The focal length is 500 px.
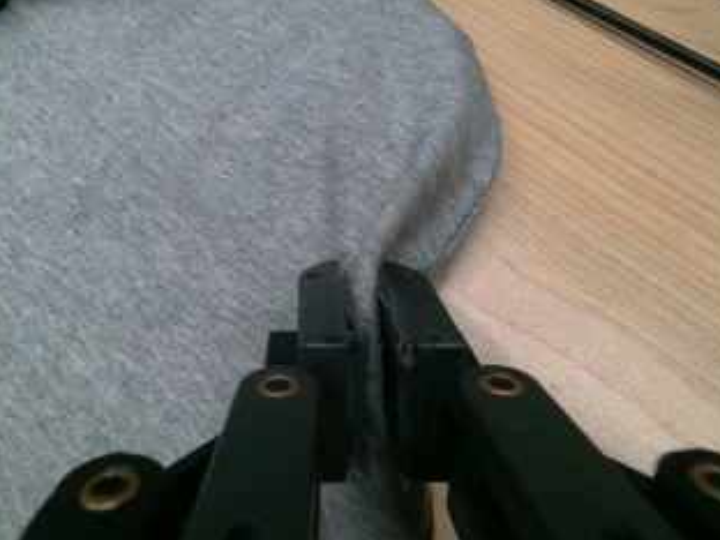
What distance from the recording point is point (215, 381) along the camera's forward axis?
90 mm

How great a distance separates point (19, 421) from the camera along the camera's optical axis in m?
0.087

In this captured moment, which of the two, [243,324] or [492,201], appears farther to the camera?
[492,201]

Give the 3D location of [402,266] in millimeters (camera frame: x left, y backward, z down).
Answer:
(-8, -95, -1)

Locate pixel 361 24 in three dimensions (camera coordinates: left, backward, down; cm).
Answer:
(0.0, -14.0, -6.8)

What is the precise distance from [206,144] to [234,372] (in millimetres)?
58

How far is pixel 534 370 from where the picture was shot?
10.8cm

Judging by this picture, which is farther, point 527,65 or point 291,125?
point 527,65

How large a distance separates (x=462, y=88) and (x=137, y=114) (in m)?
0.081

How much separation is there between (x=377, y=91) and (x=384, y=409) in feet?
0.244

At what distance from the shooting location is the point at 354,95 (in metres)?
0.120

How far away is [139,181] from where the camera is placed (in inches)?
4.44

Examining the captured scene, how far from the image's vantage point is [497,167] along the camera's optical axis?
0.382ft

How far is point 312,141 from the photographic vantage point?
0.114m

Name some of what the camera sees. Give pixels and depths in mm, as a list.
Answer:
- rack (693,54): 140 mm
- hat (116,225): 106 mm

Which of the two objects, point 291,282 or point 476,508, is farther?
point 291,282

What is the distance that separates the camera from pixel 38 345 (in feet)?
0.305

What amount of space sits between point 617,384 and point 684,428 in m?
0.014
